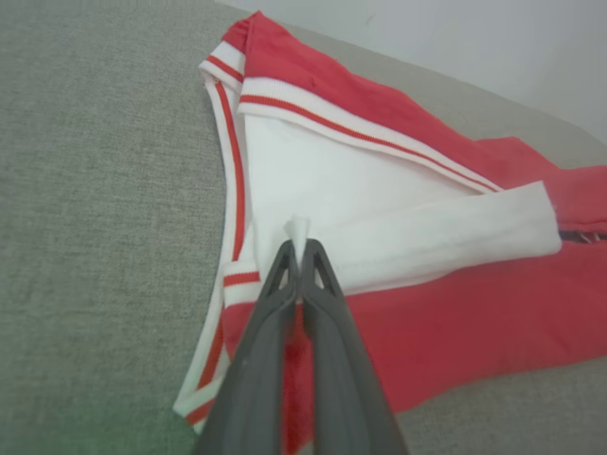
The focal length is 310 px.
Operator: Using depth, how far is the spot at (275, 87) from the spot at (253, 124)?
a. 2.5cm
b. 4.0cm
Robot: a
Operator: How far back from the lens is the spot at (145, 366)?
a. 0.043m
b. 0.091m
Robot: b
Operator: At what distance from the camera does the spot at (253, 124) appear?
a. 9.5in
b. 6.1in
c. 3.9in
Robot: b
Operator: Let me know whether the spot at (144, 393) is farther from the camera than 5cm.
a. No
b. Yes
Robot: b
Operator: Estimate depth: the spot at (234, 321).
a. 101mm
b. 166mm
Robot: a
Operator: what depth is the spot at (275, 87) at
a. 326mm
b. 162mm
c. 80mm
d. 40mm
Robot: b
